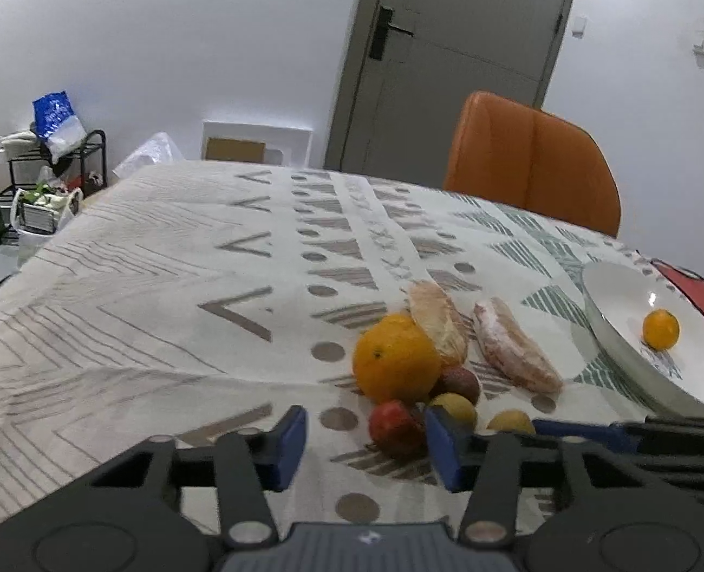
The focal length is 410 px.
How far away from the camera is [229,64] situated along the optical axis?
1.379 metres

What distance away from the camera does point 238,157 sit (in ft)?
5.063

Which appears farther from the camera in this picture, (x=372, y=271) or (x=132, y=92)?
(x=132, y=92)

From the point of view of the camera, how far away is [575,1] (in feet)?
4.057

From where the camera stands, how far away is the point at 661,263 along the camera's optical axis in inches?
22.41

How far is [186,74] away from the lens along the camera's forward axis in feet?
4.504

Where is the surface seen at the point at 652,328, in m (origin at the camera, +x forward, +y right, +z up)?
(0.280, 0.263, -0.032)

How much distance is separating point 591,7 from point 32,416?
194.3 cm

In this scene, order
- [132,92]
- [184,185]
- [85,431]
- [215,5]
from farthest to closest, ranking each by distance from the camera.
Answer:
[132,92] > [215,5] > [184,185] > [85,431]

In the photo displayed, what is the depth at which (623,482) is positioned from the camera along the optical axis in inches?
2.66

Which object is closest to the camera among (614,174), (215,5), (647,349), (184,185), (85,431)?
(85,431)

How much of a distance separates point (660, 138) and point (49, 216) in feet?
6.834

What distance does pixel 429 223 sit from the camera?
39.5 cm

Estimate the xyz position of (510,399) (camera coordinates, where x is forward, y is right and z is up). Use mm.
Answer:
(211, 91, -64)

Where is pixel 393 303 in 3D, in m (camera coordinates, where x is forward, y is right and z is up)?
(0.256, 0.027, -0.011)

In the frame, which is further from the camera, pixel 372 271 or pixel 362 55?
pixel 362 55

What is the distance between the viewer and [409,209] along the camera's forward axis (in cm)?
42.2

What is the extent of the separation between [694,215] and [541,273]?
88.0 centimetres

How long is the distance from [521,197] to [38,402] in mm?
849

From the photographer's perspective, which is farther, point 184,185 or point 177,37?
point 177,37

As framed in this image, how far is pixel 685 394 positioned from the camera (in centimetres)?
18.5

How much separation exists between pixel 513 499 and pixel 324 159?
1.678 meters

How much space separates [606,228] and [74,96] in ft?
6.570
